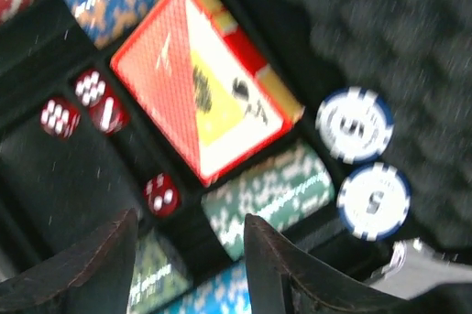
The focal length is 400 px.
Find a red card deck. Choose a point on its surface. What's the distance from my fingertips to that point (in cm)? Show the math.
Where the fingertips would meet: at (187, 221), depth ≈ 14.9 cm
Red card deck: at (216, 100), depth ≈ 21.2 cm
Ahead = object depth − fingertip depth = 21.2 − 14.9 = 6.3 cm
Right of the fingertips ≈ 1.4 cm
Down from the fingertips ≈ -5.8 cm
Straight-line distance = √(ahead² + right² + down²) = √(6.3² + 1.4² + (-5.8)²) = 8.7 cm
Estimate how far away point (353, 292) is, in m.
0.075
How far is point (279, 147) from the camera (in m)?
0.228
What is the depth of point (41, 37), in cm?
24.1
